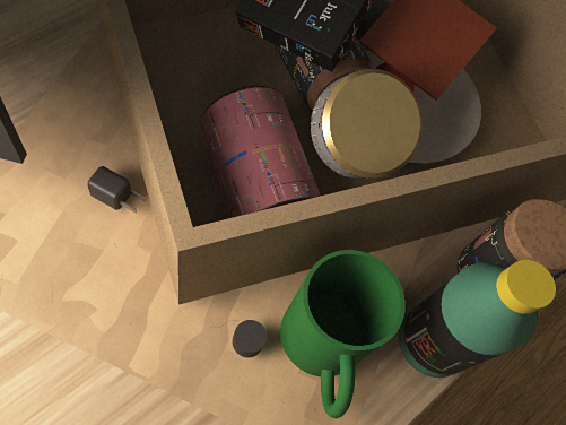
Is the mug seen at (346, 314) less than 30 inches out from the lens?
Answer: yes
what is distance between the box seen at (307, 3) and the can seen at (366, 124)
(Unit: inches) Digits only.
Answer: 4.2
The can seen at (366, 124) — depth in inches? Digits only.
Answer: 18.4
